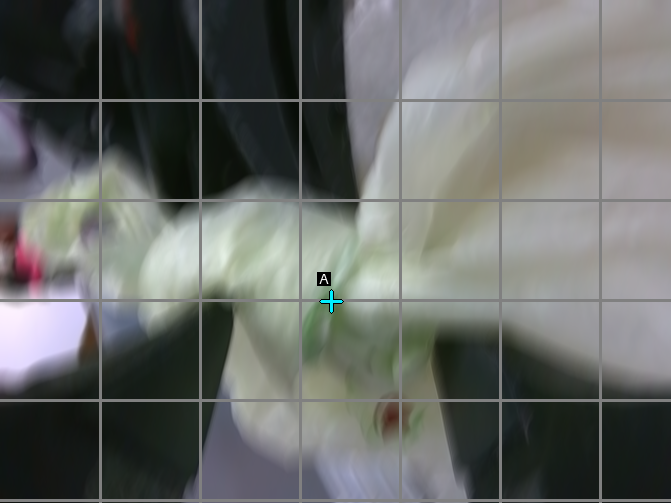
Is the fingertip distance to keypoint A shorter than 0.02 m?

no

